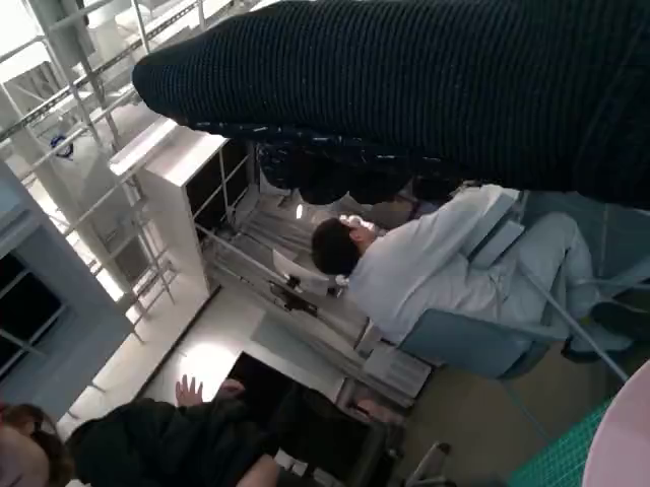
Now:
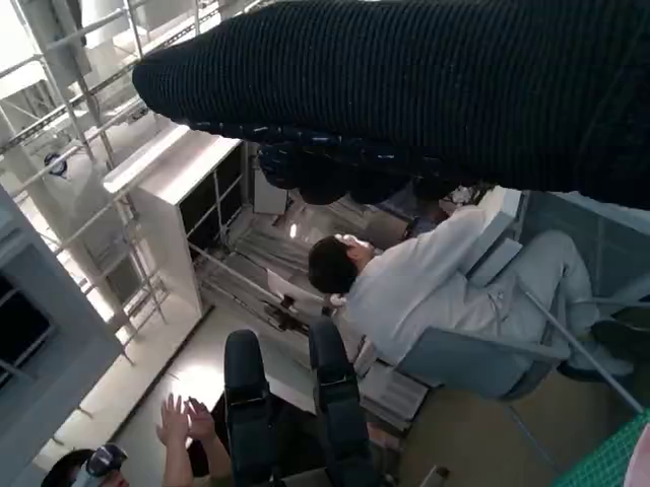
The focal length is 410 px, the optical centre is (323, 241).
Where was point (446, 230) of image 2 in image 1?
[448, 213]
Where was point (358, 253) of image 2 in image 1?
[360, 234]
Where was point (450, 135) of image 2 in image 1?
on the gripper
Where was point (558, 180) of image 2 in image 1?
on the gripper
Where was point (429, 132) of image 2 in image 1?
on the gripper
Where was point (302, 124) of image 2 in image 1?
on the gripper
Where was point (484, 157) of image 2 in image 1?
on the gripper
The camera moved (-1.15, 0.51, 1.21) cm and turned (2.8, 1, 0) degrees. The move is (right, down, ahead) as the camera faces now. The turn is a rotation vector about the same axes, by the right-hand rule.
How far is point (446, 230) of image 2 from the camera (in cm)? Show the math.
Match in image 1: (448, 213)
Lens distortion: small
With the camera's turn undone = (448, 213) rotated by (-2.8, -1, 0) degrees = (440, 233)
Disparity in x = 440 − 446 = -6 px, too small to triangulate
Depth by eye ≈ 103.3 cm
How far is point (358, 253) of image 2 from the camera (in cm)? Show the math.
Match in image 1: (360, 234)
Lens distortion: small
With the camera's turn undone = (360, 234) rotated by (-2.8, -1, 0) degrees = (353, 254)
Disparity in x = 353 − 358 = -5 px, too small to triangulate
Depth by eye ≈ 119.1 cm
